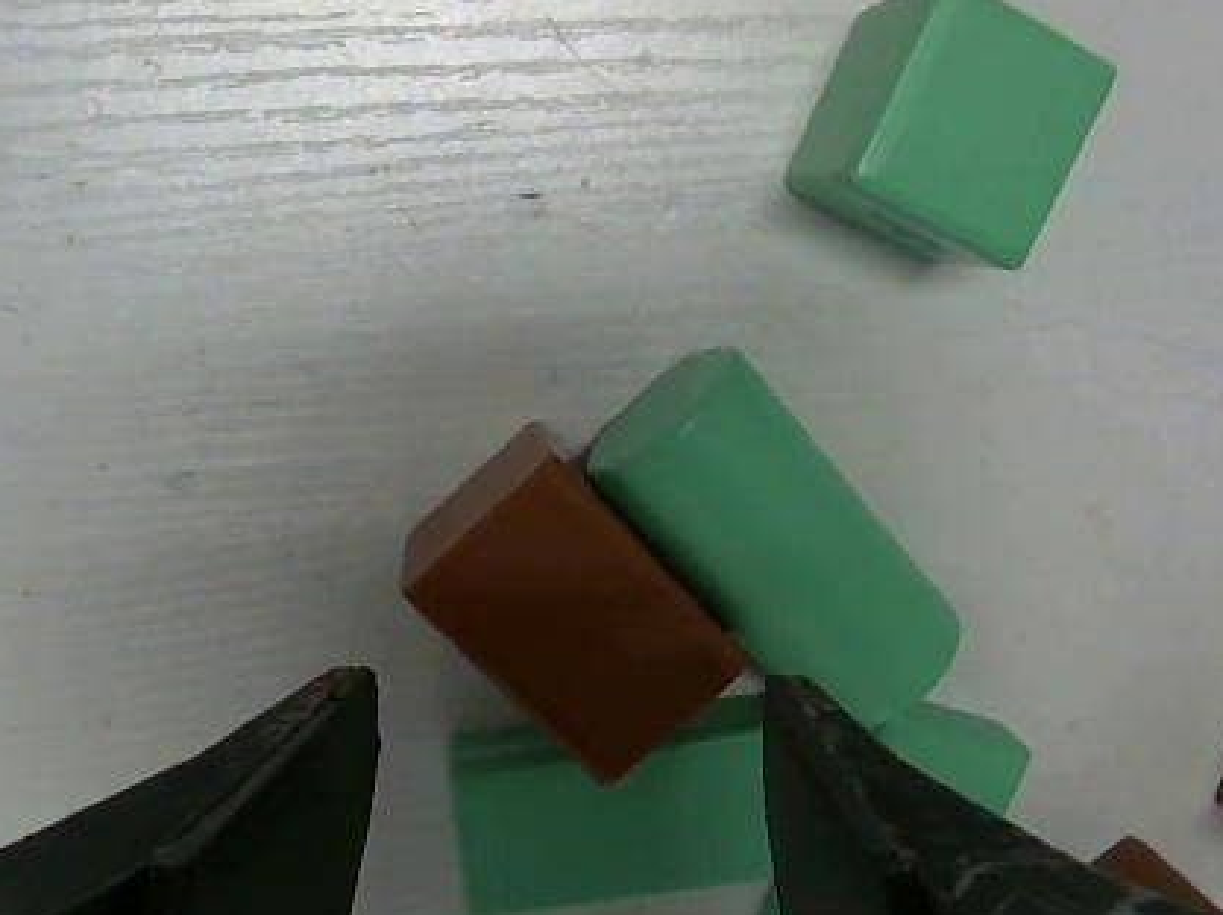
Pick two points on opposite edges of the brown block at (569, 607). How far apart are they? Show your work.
True span ≈ 2.9 cm
Edges: (494, 676), (642, 542)
Apparent span = √((642 − 494)² + (676 − 542)²) = 200 px
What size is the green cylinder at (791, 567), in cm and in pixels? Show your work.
True span ≈ 6.3 cm
Edges: (646, 392), (906, 706)
Apparent span = √((906 − 646)² + (706 − 392)²) = 408 px
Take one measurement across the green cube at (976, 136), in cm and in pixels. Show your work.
True span ≈ 3.7 cm
Edges: (838, 69), (1062, 179)
Apparent span = √((1062 − 838)² + (179 − 69)²) = 250 px
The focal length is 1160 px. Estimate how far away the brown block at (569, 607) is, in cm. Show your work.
Depth = focal length × true span ÷ apparent span = 1160 × 2.9 ÷ 200 = 16.8 cm
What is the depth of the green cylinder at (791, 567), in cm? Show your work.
Depth = focal length × true span ÷ apparent span = 1160 × 6.3 ÷ 408 = 17.9 cm
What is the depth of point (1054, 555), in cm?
20.7
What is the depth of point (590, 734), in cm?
17.2
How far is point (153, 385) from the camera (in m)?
0.177
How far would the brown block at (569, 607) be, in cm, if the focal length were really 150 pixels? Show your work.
Depth = focal length × true span ÷ apparent span = 150 × 2.9 ÷ 200 = 2.2 cm
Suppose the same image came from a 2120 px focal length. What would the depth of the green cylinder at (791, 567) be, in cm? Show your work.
Depth = focal length × true span ÷ apparent span = 2120 × 6.3 ÷ 408 = 32.7 cm
